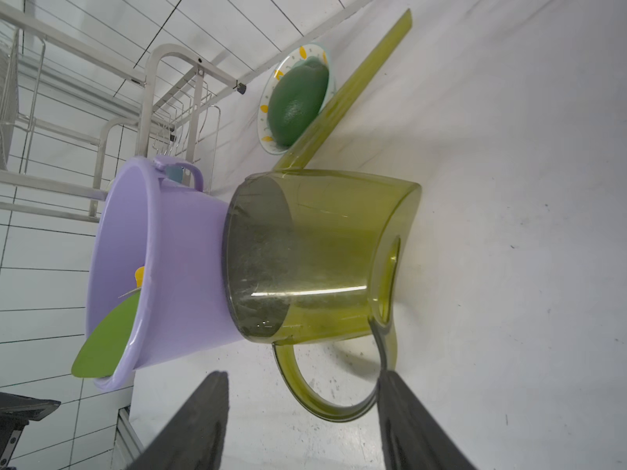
* **line length the spot at pixel (60, 231) to the olive watering can at (323, 252):** 70.2 centimetres
* **d(the spot at pixel (484, 360), the bright green blade at (108, 342)):** 31.9 centimetres
* **depth diff the bright green blade at (108, 342) - the spot at pixel (484, 360):** 3.4 centimetres
